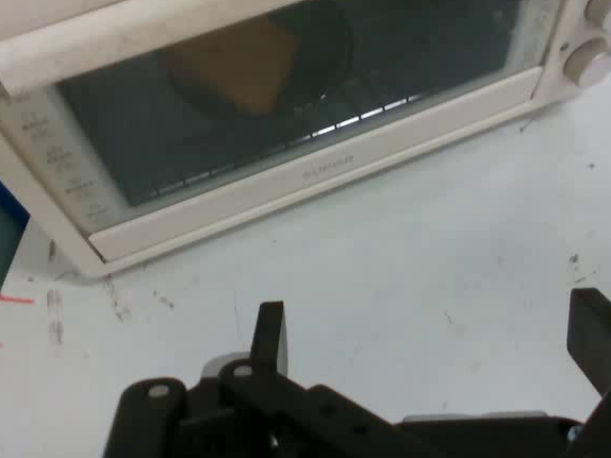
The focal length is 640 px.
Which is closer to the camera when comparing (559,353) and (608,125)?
(559,353)

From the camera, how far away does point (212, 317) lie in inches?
21.13

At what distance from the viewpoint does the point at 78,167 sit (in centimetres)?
42.7

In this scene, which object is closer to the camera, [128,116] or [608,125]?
[128,116]

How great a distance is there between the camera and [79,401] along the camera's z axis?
0.510 metres

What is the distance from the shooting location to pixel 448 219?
56.8 centimetres

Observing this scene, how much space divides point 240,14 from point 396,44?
18.8 centimetres

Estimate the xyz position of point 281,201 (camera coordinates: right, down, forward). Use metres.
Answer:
(-0.020, -0.024, 0.548)

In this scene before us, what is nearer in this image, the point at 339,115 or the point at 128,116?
the point at 128,116

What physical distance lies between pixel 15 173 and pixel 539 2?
0.383 metres

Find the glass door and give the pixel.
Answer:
(289, 91)

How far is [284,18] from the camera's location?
406mm

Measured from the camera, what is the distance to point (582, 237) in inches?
21.59

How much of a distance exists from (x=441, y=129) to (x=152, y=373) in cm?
31.7

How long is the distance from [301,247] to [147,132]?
0.185 m

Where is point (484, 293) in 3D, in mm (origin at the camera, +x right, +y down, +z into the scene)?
(148, 54, 528)

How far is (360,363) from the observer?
0.506 meters

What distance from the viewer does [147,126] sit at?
1.402 feet
